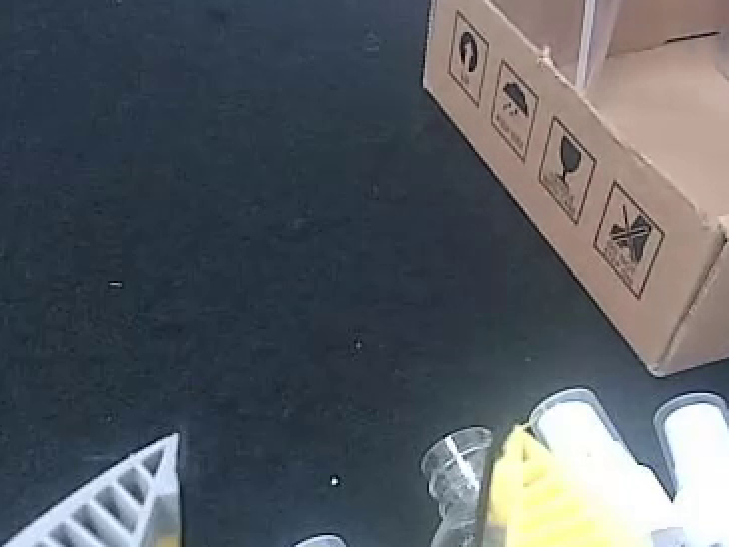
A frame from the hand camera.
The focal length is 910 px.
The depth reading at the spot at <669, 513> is 0.210m.
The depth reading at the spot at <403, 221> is 0.294m.
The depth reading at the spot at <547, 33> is 0.314m.
